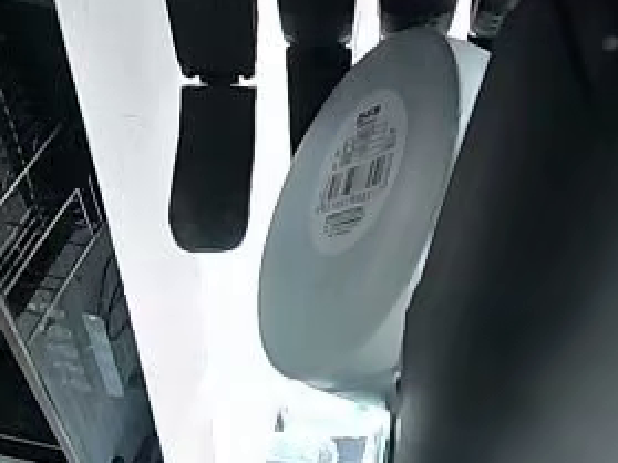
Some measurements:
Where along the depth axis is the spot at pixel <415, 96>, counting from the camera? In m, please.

0.105 metres

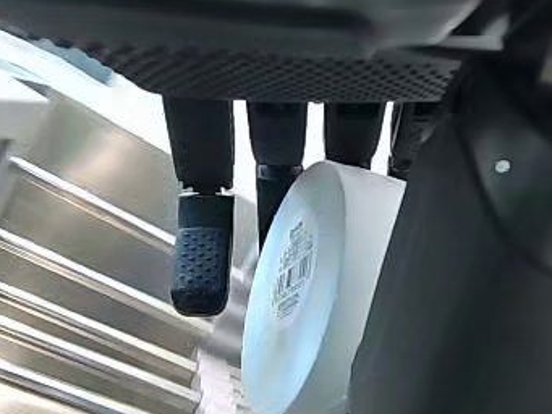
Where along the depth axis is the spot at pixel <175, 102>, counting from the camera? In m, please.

0.124 metres

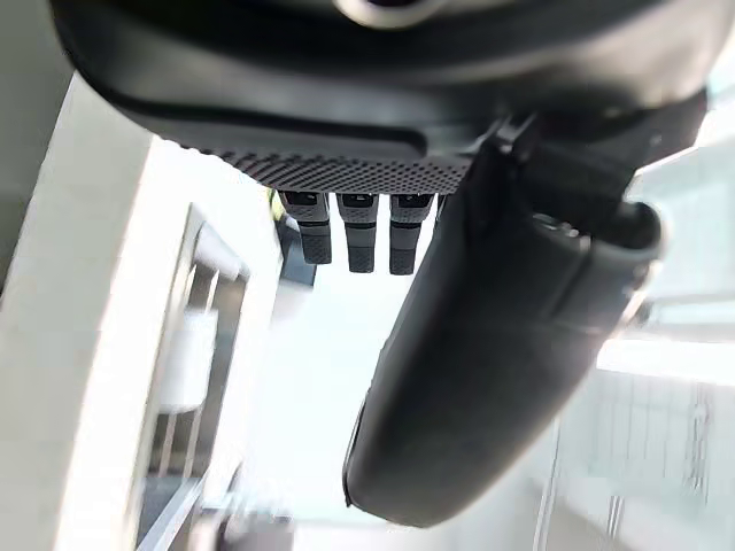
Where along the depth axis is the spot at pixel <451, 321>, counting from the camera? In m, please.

0.055 metres

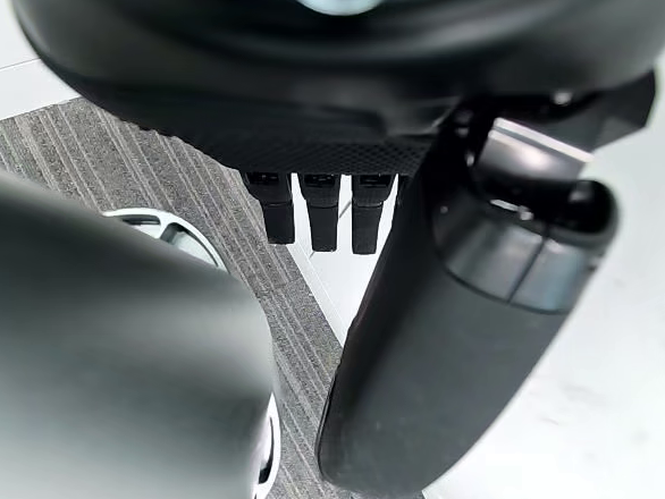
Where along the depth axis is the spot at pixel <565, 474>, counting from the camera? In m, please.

0.207 metres

